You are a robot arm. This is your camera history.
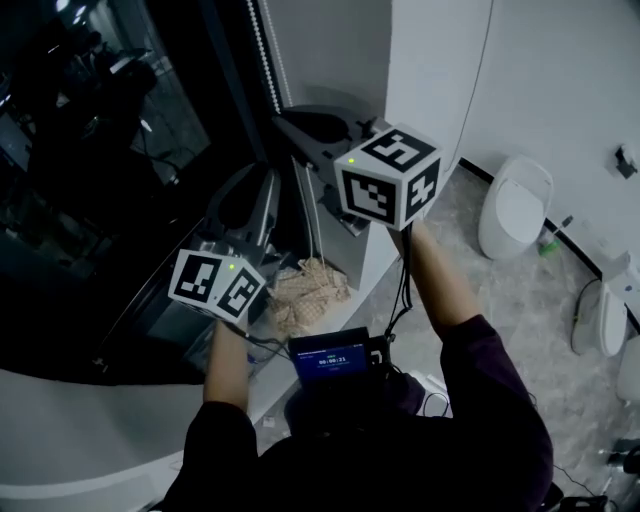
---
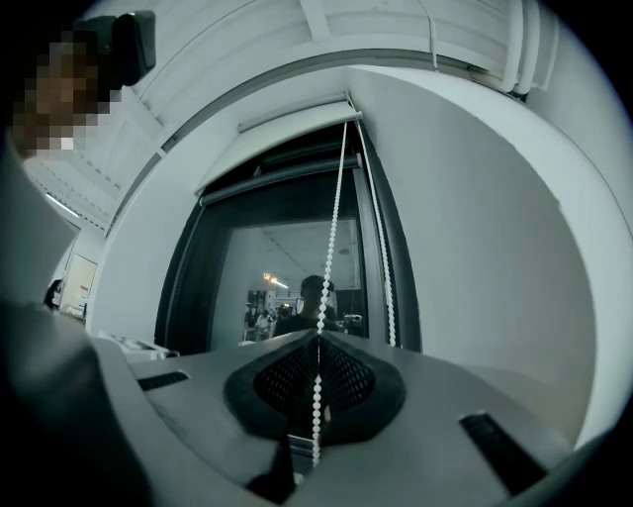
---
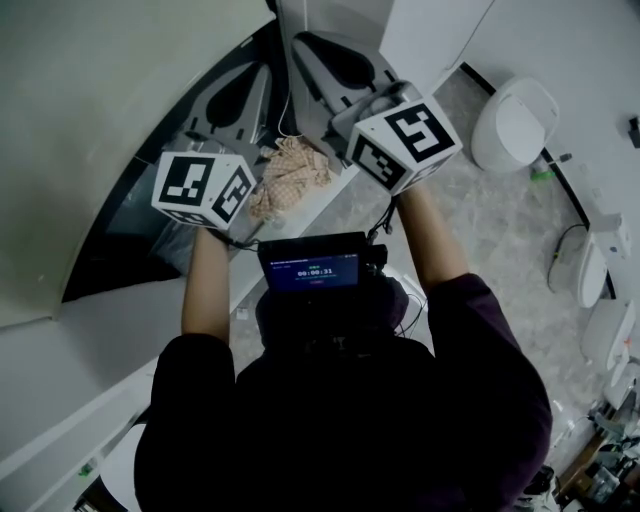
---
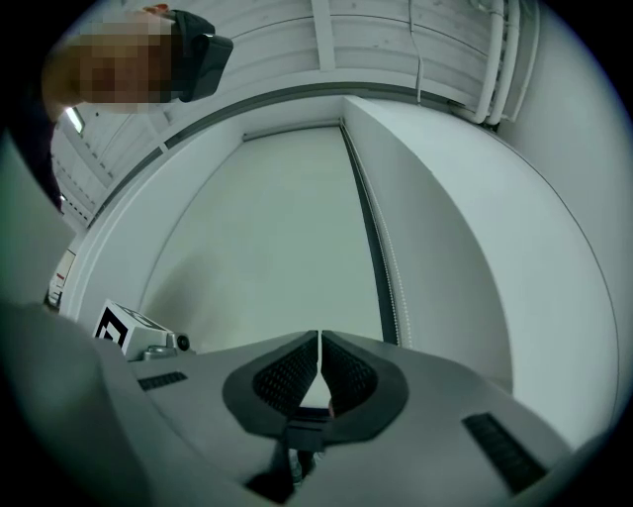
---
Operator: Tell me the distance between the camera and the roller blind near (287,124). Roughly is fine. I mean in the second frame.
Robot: 65 cm.
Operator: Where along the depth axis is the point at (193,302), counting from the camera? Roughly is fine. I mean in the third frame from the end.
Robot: 40 cm.
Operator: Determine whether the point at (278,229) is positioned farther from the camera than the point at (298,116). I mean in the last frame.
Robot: Nope.
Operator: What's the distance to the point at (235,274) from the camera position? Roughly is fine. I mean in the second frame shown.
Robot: 41 cm.
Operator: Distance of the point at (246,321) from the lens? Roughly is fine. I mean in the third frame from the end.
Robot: 34 cm.
